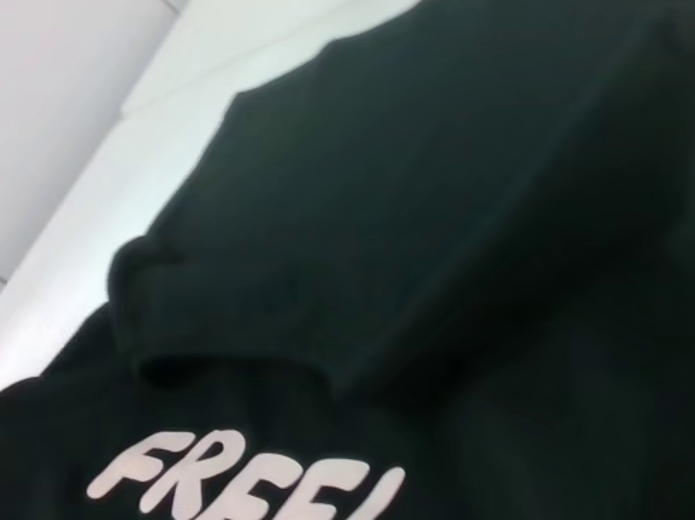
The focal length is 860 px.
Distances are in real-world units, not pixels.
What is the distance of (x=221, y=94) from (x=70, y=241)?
209mm

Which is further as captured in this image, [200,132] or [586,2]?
[200,132]

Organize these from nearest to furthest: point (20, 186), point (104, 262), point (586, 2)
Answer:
point (586, 2) < point (104, 262) < point (20, 186)

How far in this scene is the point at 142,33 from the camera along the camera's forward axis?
1.066 metres

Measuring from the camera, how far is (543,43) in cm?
42.2

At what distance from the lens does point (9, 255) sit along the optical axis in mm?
961

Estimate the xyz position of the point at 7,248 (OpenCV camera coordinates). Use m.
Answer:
(-0.367, -0.012, 0.960)

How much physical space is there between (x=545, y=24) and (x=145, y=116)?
0.565m

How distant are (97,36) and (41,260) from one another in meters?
0.310

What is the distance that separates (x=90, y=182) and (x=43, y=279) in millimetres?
134

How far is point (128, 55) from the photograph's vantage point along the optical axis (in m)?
1.054

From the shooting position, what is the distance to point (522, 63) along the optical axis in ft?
1.390

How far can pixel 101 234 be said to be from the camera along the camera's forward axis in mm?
775

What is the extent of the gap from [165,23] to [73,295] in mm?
480

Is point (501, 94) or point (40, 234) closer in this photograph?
point (501, 94)

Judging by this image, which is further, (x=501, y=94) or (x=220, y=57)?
(x=220, y=57)

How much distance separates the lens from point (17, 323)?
79.1 cm

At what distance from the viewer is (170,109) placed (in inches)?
33.69

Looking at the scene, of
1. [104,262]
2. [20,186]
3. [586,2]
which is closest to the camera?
[586,2]

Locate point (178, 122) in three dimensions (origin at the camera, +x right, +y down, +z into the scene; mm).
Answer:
(-157, -128, 813)

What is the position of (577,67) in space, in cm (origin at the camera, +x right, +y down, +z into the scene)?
(10.5, -8.8, 38.9)

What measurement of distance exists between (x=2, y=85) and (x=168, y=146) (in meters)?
0.286

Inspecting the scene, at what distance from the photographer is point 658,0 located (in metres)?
0.379
